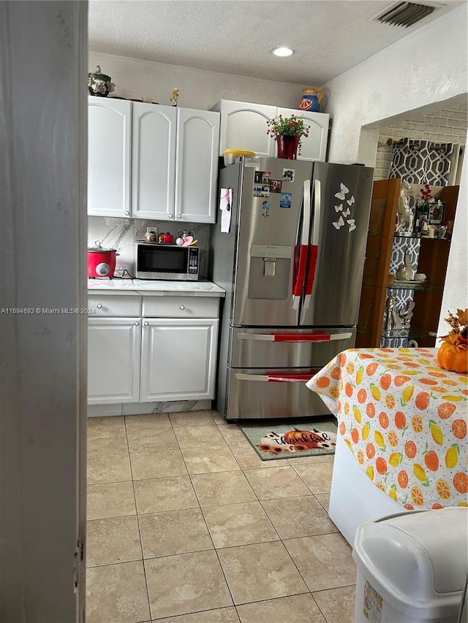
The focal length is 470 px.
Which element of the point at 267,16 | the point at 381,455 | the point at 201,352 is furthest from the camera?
the point at 201,352

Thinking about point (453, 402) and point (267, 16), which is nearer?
point (453, 402)

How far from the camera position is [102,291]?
122 inches

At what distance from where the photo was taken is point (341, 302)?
132 inches

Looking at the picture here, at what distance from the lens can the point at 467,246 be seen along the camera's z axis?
2.41 m

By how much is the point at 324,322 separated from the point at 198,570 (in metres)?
1.91

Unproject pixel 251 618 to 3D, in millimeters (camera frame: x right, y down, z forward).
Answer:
(65, 1122, 1709)

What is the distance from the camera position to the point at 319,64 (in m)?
3.48

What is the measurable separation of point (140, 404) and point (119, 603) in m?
1.78

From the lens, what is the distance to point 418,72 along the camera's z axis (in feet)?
9.30

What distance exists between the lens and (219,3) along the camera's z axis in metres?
2.60

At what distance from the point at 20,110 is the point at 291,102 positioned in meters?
3.94

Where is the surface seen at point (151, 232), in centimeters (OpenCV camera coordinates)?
(-66, -63, 372)

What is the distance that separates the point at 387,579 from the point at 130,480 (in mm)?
1917

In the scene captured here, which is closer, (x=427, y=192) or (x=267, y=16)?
(x=267, y=16)

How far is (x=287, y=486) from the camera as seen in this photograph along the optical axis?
260cm

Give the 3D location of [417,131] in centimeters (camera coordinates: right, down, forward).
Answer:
(153, -151, 390)

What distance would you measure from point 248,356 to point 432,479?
1.81m

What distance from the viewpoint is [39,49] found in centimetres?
47

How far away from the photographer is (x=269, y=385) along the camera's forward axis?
334 cm

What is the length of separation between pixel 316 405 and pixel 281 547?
1.49 m

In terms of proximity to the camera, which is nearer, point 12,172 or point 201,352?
point 12,172

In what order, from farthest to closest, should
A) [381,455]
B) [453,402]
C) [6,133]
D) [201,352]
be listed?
[201,352]
[381,455]
[453,402]
[6,133]
